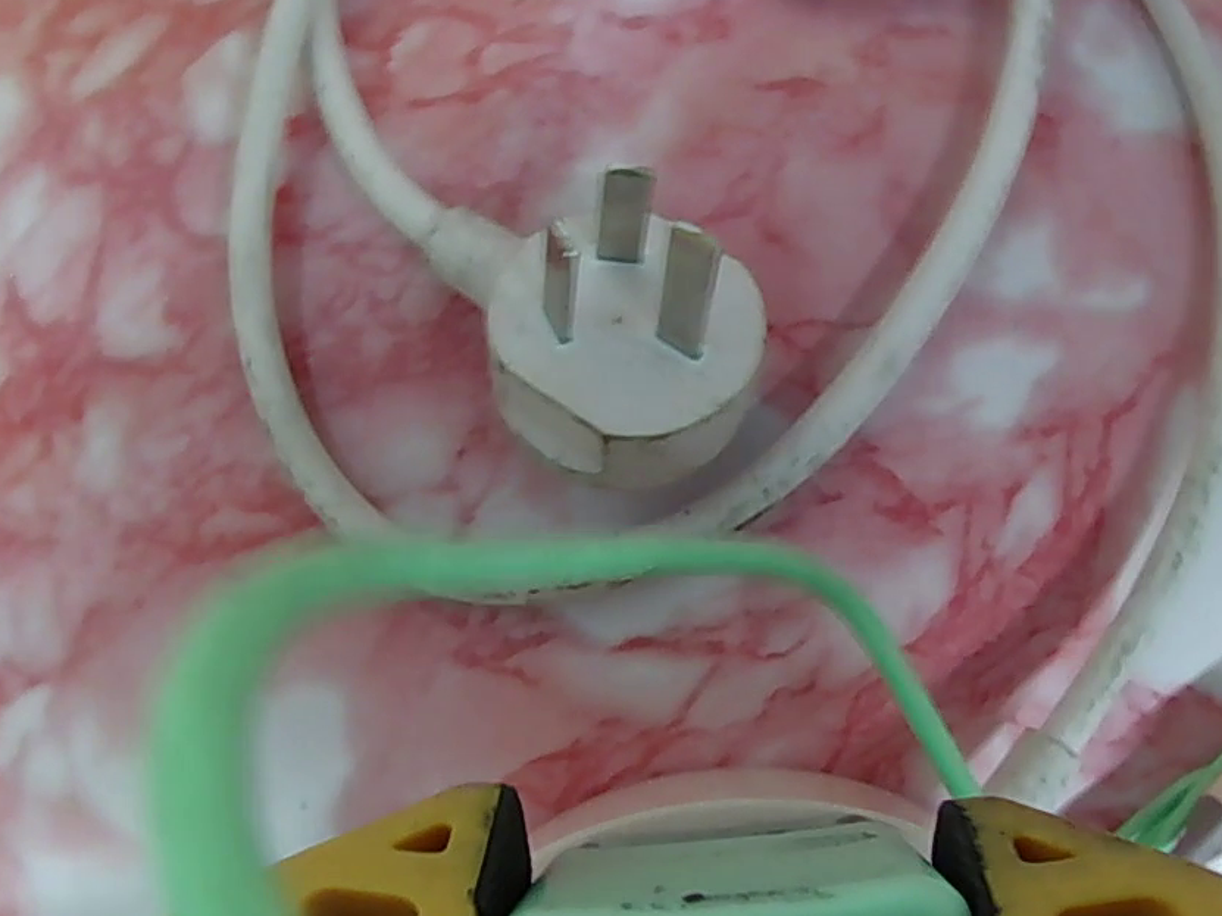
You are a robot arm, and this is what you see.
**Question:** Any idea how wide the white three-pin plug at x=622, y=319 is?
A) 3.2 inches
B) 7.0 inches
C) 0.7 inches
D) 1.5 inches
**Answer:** D)

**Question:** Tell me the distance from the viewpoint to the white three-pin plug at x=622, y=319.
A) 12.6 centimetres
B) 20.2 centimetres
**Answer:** A)

